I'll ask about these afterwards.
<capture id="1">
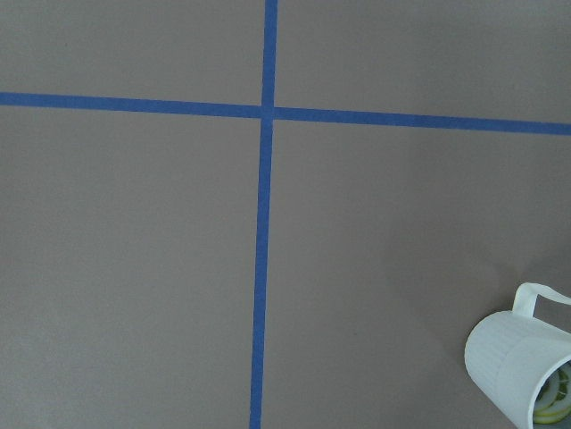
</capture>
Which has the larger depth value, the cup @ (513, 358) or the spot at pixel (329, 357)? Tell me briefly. Probably the spot at pixel (329, 357).
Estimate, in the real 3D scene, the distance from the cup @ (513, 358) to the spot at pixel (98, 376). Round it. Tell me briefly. approx 33 cm
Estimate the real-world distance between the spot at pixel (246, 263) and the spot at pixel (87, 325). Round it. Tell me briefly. roughly 14 cm
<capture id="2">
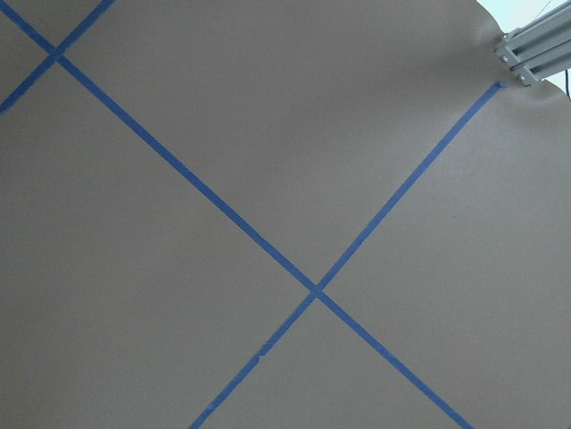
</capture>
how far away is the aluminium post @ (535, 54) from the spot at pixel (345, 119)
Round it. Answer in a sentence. They're about 23 cm apart.
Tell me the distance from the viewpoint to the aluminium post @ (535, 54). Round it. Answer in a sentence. The aluminium post @ (535, 54) sits about 48 cm away.
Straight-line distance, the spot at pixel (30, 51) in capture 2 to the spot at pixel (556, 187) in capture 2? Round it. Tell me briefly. Roughly 66 cm in a straight line.
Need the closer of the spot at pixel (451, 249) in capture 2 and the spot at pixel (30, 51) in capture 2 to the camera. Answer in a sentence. That would be the spot at pixel (30, 51) in capture 2.
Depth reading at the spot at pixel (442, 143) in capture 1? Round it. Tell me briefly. 35 cm or so.
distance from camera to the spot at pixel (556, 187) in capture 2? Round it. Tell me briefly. Around 54 cm.
